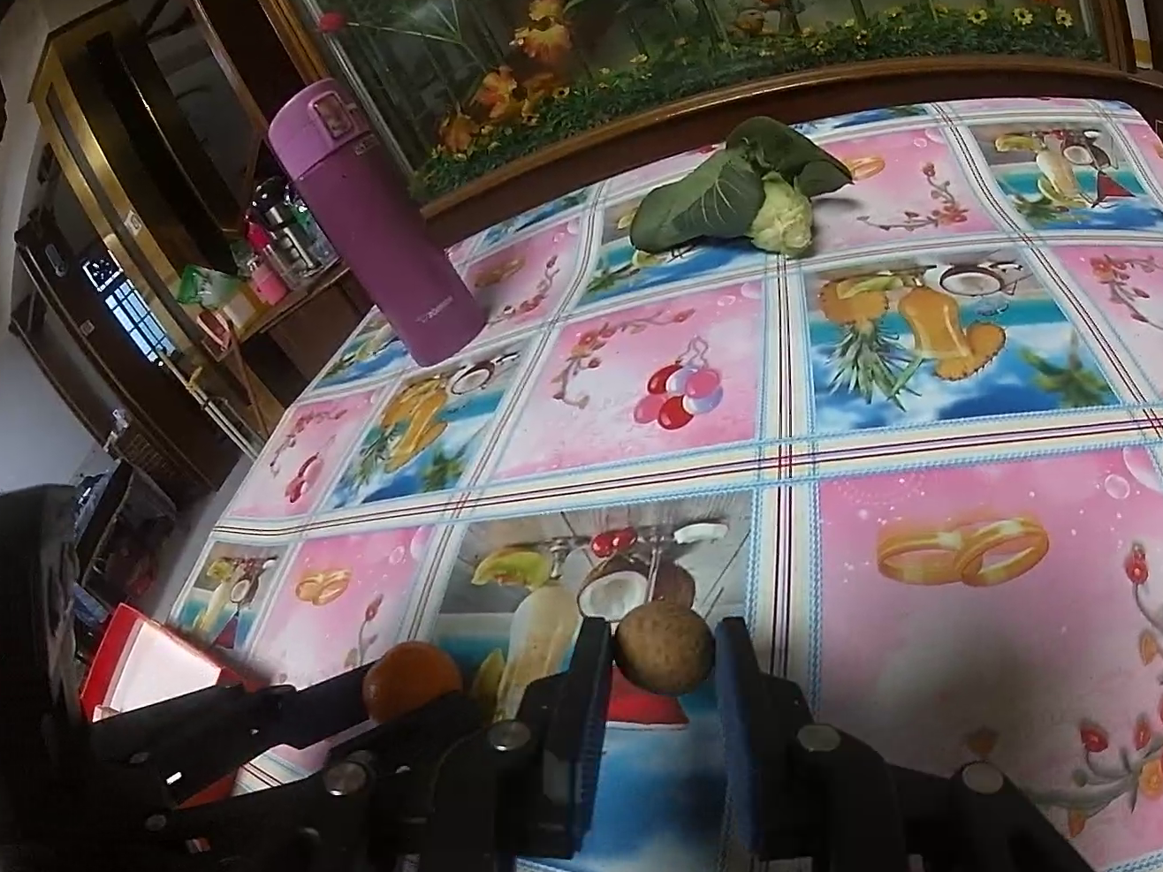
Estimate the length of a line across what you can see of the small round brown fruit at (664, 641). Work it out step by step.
Actual span: about 2.1 cm
Edges: (664, 601), (664, 693)
Apparent span = 693 - 601 = 92 px
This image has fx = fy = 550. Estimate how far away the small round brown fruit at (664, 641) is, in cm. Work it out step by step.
Distance from the camera = focal length * actual span / apparent span = 550 * 2.1 / 92 = 12.6 cm
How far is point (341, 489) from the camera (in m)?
0.30
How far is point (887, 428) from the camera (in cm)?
18.1
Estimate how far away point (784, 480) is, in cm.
18.3
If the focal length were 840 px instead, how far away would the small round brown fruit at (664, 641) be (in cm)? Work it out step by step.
Distance from the camera = focal length * actual span / apparent span = 840 * 2.1 / 92 = 19.2 cm
